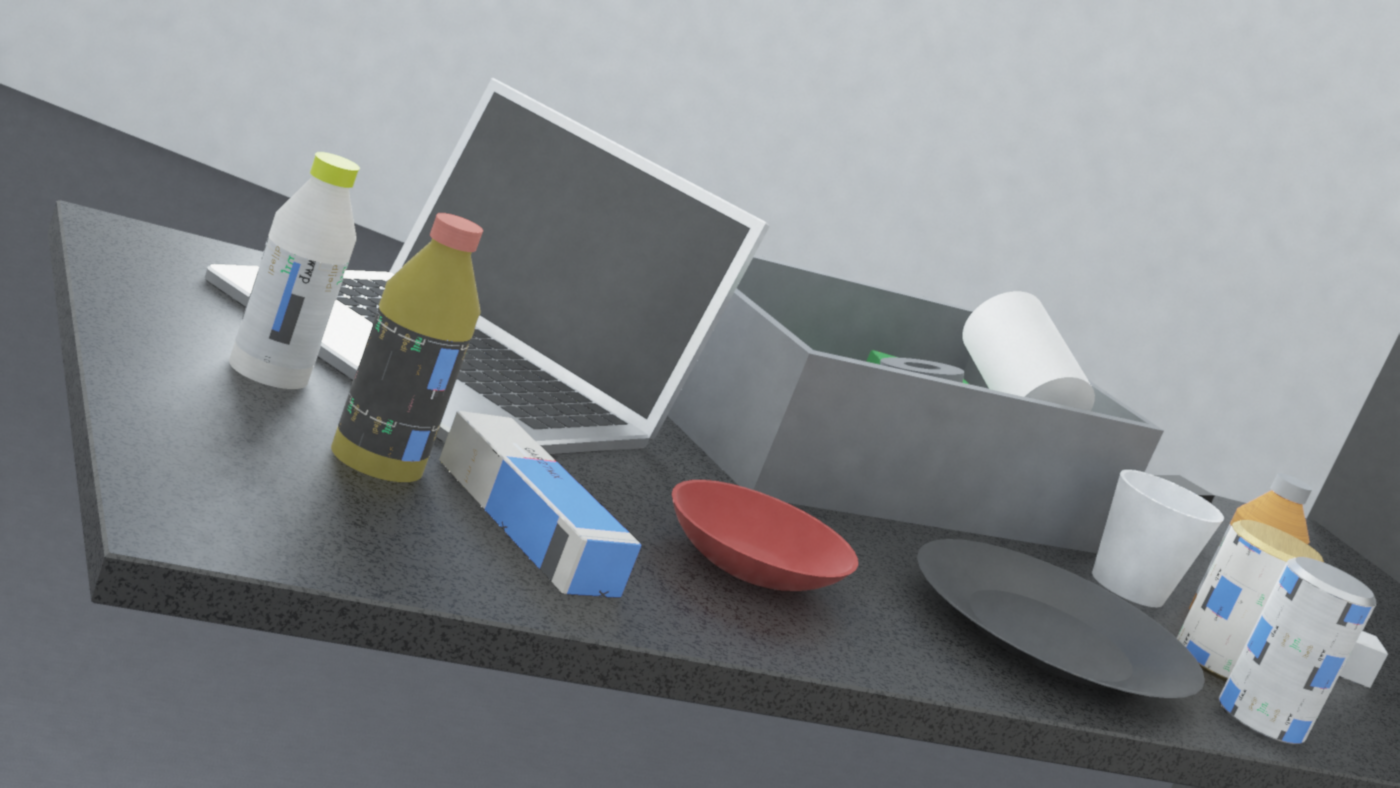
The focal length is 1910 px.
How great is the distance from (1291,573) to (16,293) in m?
2.522

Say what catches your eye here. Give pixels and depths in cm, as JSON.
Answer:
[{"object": "bottle", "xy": [412, 357], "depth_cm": 118.0}, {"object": "plate", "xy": [1060, 620], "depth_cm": 142.5}]

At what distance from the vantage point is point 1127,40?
13.958ft

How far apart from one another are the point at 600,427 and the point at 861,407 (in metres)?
0.200

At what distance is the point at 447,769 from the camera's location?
7.638ft

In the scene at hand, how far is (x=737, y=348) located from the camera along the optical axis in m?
1.486

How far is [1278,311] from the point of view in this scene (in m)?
4.376

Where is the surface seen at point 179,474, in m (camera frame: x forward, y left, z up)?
(1.099, 0.299, -0.046)

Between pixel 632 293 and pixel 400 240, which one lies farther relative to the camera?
pixel 400 240

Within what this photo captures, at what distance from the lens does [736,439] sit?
1.467 metres

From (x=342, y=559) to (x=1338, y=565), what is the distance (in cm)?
119.7

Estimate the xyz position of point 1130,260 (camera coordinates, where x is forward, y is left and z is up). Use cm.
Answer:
(437.8, -98.6, 30.6)

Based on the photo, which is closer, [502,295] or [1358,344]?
[502,295]

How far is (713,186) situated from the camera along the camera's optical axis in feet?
14.513

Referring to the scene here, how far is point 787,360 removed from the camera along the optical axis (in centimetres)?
142.9

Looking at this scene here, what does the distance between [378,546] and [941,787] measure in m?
1.845

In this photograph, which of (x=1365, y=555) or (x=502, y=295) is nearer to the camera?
(x=502, y=295)

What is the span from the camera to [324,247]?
4.133 feet
